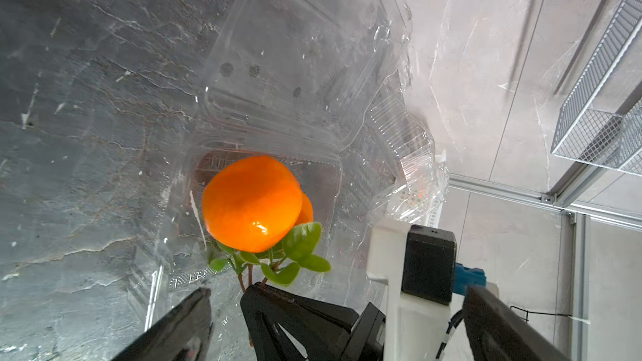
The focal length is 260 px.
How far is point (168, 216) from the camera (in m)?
0.178
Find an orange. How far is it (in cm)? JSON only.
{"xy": [252, 196], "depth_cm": 15.0}
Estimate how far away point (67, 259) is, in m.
0.136
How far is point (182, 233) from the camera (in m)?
0.189
